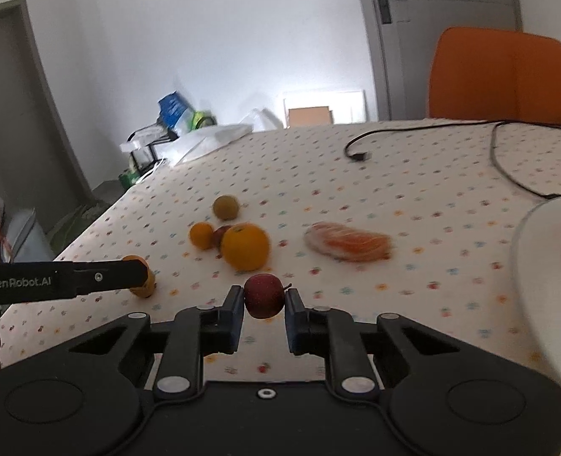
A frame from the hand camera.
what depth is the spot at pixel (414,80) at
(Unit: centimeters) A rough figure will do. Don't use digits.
One hundred forty-three centimetres
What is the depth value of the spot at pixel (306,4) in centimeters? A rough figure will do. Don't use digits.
One hundred thirty-five centimetres
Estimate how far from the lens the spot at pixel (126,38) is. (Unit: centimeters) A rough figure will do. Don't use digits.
One hundred sixty-nine centimetres
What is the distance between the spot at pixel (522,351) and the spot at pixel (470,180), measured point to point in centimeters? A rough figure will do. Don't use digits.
Twenty-one centimetres
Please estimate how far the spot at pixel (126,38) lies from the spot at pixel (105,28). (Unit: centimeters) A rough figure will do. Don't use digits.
Twenty-three centimetres
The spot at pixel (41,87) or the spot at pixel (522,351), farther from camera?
The spot at pixel (41,87)
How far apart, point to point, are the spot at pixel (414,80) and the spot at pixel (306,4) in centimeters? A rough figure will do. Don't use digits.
Seventy centimetres
